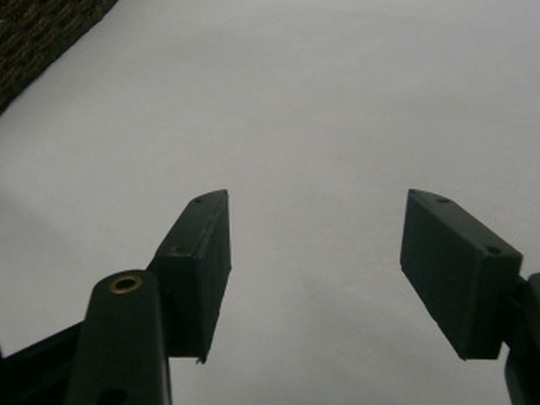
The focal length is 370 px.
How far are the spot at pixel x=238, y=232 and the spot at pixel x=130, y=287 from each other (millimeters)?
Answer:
133 mm
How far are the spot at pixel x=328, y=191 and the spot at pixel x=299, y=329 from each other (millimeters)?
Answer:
72 mm
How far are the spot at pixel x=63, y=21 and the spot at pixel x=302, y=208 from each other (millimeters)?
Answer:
296 mm
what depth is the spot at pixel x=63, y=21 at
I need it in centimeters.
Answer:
33.2 cm
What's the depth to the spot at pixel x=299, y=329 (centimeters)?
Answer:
16.7 cm
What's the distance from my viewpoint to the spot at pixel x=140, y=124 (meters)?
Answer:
0.267 m
